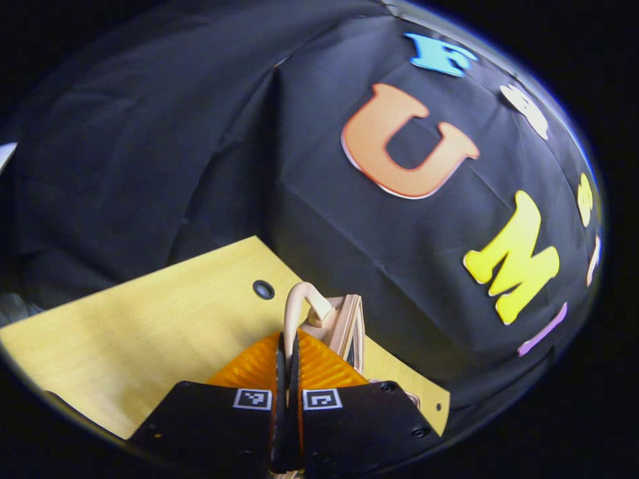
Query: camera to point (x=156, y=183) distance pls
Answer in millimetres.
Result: 356 millimetres, roughly.
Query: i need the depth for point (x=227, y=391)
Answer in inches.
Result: 2 inches.
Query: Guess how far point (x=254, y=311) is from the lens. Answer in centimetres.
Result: It's roughly 33 centimetres from the lens.
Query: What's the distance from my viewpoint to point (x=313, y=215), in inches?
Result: Somewhere near 18 inches.
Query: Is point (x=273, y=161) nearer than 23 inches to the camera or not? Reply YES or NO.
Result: YES
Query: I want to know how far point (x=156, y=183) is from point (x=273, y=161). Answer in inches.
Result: ~11 inches
